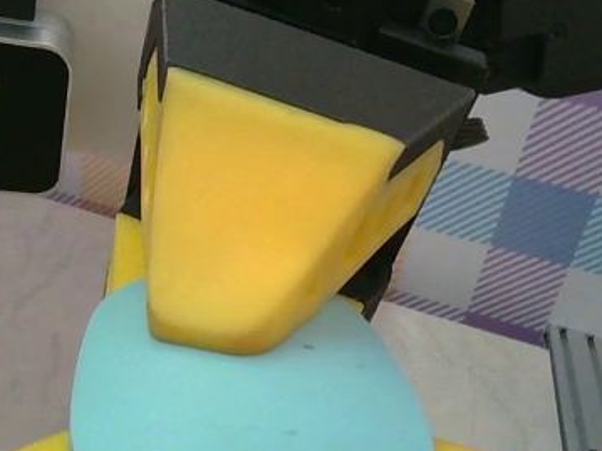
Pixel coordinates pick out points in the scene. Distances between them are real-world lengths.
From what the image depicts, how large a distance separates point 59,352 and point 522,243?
0.508m

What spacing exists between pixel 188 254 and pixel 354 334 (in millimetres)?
24

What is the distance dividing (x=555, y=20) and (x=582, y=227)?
1.894 ft

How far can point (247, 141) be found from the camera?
83 mm

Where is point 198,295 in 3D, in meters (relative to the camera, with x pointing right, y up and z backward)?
(-0.012, -0.008, -0.077)

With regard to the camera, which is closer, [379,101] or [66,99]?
[379,101]

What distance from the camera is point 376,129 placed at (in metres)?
0.087

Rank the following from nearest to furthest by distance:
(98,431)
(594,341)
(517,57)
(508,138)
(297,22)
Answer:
1. (98,431)
2. (297,22)
3. (517,57)
4. (508,138)
5. (594,341)

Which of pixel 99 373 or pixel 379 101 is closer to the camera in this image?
pixel 99 373

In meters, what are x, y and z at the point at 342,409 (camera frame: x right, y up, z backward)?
(0.004, -0.020, -0.072)

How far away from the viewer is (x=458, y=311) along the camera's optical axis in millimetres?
809

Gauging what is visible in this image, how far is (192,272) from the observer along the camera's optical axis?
7.8cm

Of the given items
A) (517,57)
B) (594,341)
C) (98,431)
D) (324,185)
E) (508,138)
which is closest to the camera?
(98,431)

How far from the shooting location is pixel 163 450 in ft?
0.201

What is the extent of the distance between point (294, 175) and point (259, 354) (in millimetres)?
22

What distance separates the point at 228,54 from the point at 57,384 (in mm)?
512

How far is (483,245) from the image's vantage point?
77.2 cm

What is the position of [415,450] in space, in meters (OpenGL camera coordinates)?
(0.012, -0.023, -0.069)

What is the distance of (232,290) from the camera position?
0.255 feet

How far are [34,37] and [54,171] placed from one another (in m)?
0.034

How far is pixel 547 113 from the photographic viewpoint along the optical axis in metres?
0.702

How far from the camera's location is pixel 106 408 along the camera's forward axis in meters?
0.065
